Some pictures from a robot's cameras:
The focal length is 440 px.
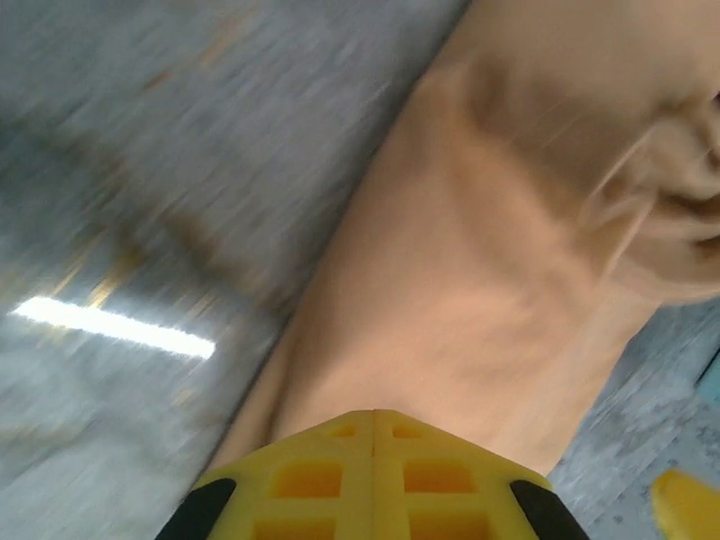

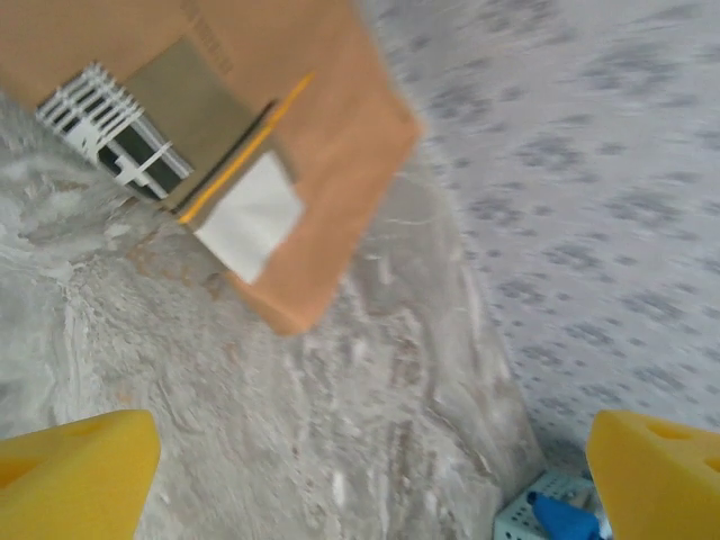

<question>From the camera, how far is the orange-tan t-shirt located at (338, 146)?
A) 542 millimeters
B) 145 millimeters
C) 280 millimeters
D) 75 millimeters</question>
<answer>C</answer>
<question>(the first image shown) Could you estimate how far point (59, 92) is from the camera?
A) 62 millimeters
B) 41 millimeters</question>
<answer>A</answer>
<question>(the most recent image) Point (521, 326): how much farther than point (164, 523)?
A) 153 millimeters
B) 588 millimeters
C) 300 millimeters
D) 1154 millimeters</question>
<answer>C</answer>
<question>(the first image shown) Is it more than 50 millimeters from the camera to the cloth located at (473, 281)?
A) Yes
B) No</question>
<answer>A</answer>
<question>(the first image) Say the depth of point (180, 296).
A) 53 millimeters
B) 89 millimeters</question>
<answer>B</answer>
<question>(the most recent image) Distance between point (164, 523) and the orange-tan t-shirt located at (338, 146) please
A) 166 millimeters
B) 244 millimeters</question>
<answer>B</answer>
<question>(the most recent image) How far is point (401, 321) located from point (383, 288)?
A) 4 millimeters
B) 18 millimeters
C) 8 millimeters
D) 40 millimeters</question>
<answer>D</answer>
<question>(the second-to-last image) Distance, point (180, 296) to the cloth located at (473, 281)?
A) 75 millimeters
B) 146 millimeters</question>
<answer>A</answer>
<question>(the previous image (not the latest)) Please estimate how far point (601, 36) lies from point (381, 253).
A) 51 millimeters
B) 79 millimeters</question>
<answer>B</answer>
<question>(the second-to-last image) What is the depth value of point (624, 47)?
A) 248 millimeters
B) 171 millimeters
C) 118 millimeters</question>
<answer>C</answer>
